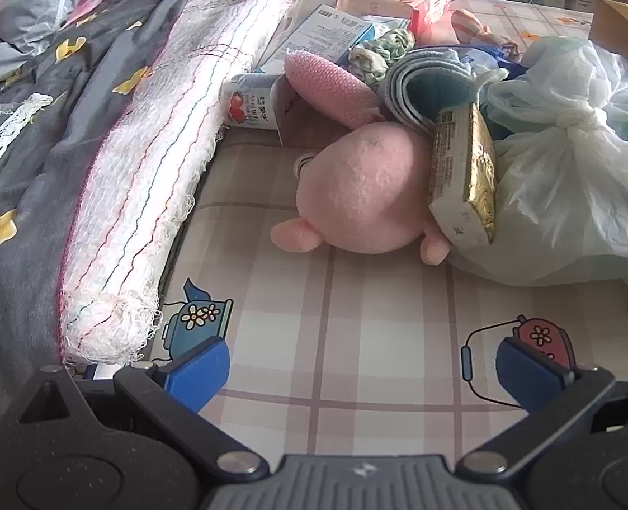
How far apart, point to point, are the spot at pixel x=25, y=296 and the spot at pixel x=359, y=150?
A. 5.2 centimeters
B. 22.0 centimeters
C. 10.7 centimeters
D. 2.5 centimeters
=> B
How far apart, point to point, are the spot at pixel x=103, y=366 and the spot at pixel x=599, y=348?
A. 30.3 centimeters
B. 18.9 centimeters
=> A
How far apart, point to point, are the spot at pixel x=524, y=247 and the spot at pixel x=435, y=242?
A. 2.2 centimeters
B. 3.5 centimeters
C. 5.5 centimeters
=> C
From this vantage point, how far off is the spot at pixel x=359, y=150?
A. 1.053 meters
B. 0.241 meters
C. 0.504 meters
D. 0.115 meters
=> B
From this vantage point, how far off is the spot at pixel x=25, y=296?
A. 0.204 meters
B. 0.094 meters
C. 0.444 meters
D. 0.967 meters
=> A
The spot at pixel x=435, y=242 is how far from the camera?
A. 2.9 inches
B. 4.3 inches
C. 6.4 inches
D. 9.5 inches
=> D
